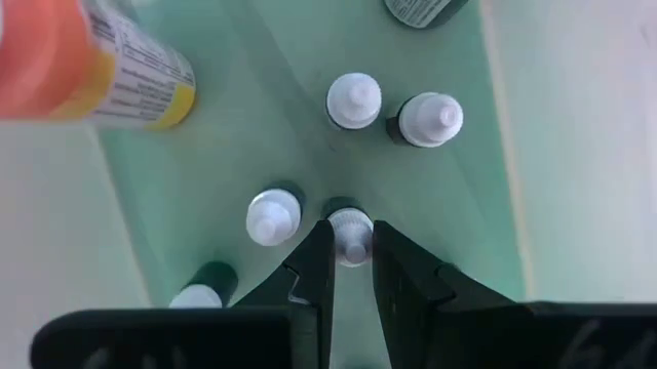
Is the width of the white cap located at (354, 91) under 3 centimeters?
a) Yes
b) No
a
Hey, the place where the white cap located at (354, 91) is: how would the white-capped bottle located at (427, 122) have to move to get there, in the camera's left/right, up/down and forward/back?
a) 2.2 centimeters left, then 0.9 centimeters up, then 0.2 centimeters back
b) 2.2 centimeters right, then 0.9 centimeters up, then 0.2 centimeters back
a
